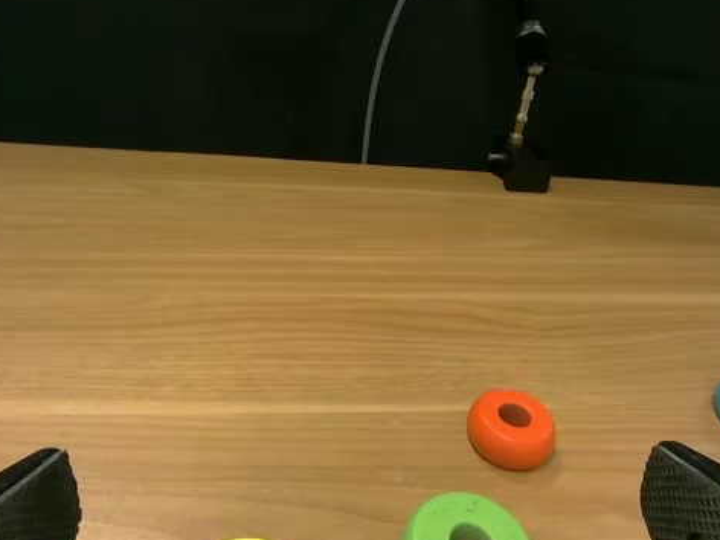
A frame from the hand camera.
Query: Depth order question: does point (668, 488) come after point (52, 136) going away from the camera? (Y/N)
Result: N
Query: Does point (156, 511) fall at a range of less than 50 cm from the camera? (Y/N)
Result: Y
Query: Looking at this photo, what's the depth of point (642, 170)? (in cm)
Result: 77.6 cm
Query: Compute the norm of the vector from point (647, 351) to point (52, 136). (in cm)
Result: 59.7 cm
Query: In this picture, how far from the camera is point (647, 351)? (in cm)
Result: 39.3 cm
Query: Can you tell how far point (66, 29) is from the camera? (in cm)
Result: 57.4 cm
Query: Let me know the depth of point (96, 240). (in cm)
Result: 42.9 cm
Query: Q: distance between point (156, 511) and point (96, 240)? (in cm)
Result: 24.3 cm
